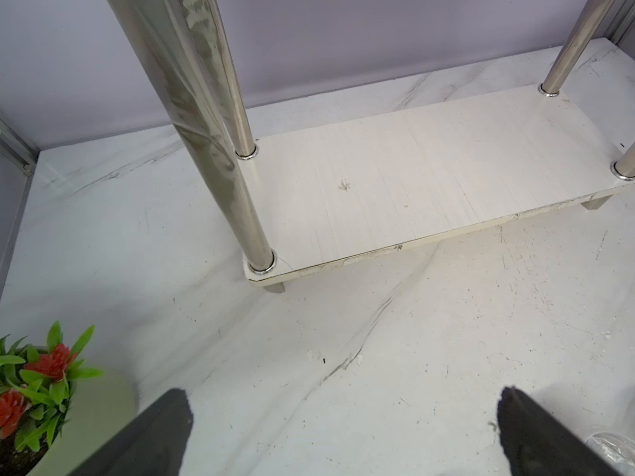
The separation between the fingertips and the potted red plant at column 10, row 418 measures 10.8 inches.
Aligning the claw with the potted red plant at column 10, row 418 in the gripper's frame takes 9.2 inches to the left and 4.7 inches down.
